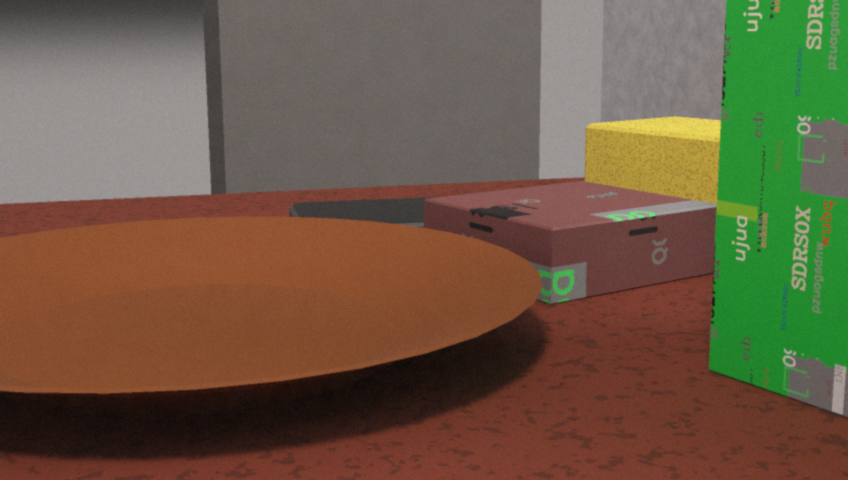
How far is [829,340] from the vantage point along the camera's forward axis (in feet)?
0.87

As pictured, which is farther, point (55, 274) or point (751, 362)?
point (55, 274)

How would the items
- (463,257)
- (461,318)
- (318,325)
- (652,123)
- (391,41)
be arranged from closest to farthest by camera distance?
(461,318)
(318,325)
(463,257)
(652,123)
(391,41)

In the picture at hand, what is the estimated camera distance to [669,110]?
484.0cm

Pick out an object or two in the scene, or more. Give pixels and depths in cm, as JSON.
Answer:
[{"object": "box", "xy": [587, 234], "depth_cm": 37.6}]

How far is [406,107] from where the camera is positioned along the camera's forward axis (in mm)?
1479

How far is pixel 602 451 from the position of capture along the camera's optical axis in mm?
246

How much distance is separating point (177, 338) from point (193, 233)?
0.10 meters

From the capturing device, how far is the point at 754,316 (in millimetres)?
285

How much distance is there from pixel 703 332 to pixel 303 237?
0.15 metres

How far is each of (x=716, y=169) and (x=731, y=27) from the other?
0.24 metres

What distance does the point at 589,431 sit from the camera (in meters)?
0.26

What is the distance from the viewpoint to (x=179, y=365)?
0.30 metres

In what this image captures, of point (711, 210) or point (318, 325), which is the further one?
point (711, 210)

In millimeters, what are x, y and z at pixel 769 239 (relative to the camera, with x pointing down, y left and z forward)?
(0, -88, 278)

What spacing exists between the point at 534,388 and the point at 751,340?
5.8 cm

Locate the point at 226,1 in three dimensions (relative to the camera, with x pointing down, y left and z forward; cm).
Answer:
(-30.4, 25.2, 139.2)

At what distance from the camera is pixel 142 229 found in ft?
1.36
